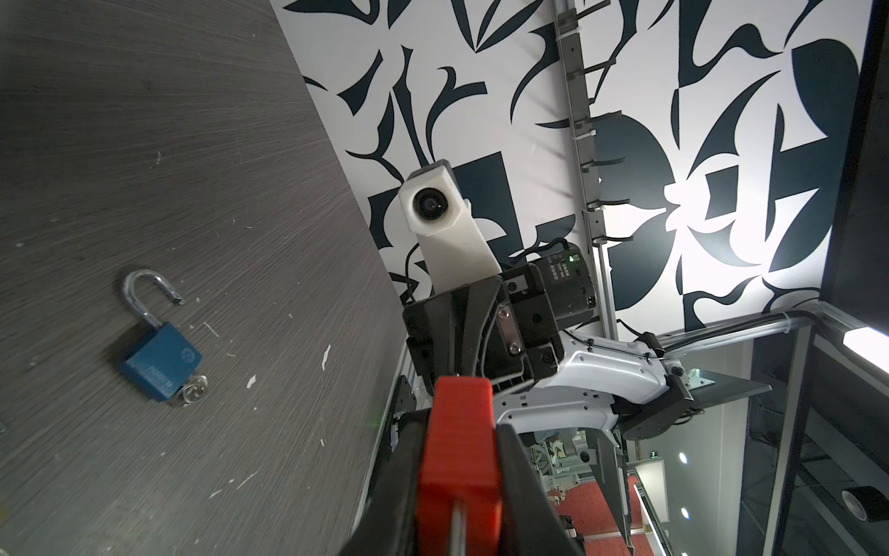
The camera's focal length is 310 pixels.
Which way, right or left, must a person slide the blue padlock @ (162, 362) in this image to put it in line with the gripper?
A: left B: right
Answer:
B: right
which direction should the gripper slide sideways so it gets farther from the shackle @ (128, 288)?
A: left B: right
Answer:
B: right
Looking at this image, if the gripper moves 54 mm forward, will the fingertips travel beyond the shackle @ (128, 288)?
A: No B: Yes
Answer:
A: No
